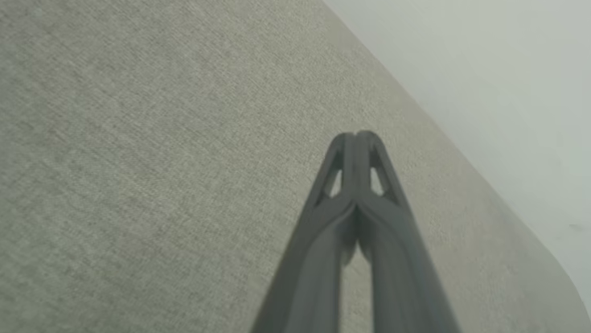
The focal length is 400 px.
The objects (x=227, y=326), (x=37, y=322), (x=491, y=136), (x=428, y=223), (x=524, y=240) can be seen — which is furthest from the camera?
(x=491, y=136)

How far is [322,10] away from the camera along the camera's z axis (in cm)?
39.8

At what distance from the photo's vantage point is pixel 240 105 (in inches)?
9.77

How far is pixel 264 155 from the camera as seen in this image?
245 millimetres

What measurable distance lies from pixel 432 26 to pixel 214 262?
0.53 meters

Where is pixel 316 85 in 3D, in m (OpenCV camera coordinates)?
(0.016, -0.065, 0.314)

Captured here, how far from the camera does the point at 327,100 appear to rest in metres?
0.32

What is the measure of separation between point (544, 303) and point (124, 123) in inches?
19.10

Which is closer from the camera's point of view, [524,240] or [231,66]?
[231,66]

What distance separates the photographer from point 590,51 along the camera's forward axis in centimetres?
53.2

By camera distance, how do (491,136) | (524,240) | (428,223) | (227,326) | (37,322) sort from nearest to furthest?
(37,322)
(227,326)
(428,223)
(524,240)
(491,136)

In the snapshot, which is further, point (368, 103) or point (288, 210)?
point (368, 103)

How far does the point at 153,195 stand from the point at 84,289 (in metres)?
0.04

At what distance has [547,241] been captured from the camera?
84.0 cm

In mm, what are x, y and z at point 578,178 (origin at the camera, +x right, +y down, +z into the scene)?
(558, 31, 704)

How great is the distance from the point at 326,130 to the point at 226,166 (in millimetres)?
97

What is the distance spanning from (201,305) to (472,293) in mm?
245

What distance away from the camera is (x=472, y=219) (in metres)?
0.41

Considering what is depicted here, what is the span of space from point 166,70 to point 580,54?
620mm

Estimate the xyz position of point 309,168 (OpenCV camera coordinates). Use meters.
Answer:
(0.010, 0.001, 0.266)

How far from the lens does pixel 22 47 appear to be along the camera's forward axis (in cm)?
18.1

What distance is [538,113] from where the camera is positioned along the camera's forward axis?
2.068ft

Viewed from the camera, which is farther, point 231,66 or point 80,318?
point 231,66
